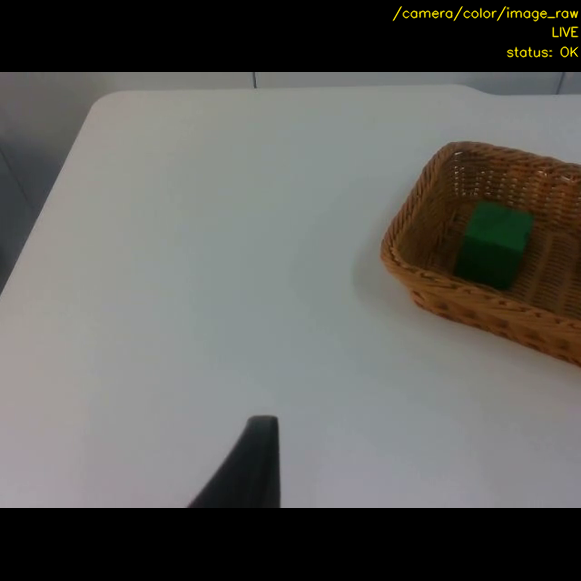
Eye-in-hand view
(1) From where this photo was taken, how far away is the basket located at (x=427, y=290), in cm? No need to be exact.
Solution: 44
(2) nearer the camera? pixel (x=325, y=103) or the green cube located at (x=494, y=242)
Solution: green cube located at (x=494, y=242)
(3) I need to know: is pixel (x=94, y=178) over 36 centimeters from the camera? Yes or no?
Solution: yes
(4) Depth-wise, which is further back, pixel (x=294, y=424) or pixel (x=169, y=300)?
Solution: pixel (x=169, y=300)
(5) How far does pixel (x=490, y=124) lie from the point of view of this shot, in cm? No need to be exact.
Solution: 67
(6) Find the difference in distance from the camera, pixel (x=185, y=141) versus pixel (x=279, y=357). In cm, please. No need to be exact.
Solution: 20
